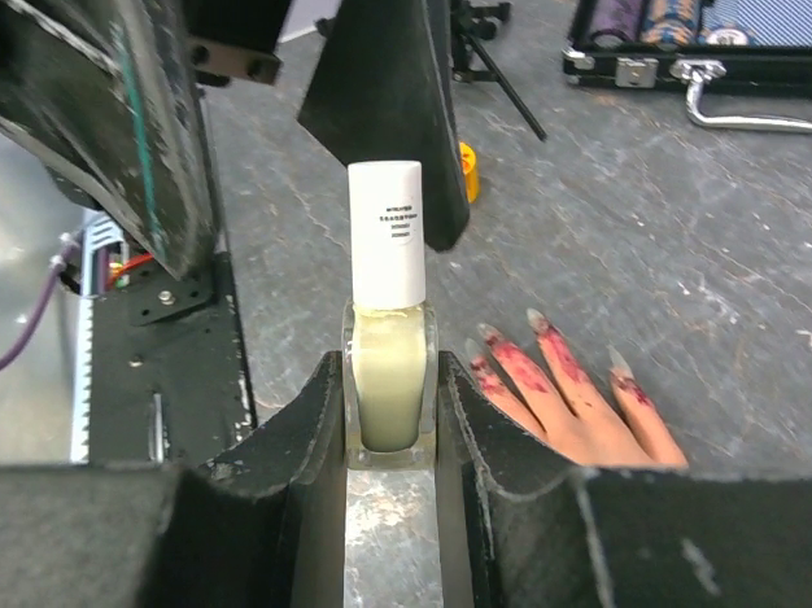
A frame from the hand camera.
Could you work out how the white cap at pixel (385, 180) must move to reach the bottle at pixel (389, 328), in terms of the camera's left/right, up/down and forward/back? In inches, please. 0.0 in to the right; 1.2 in down; 0.1 in forward.
Is the bottle too wide for the fingers, given they open to 0.3 in? Yes.
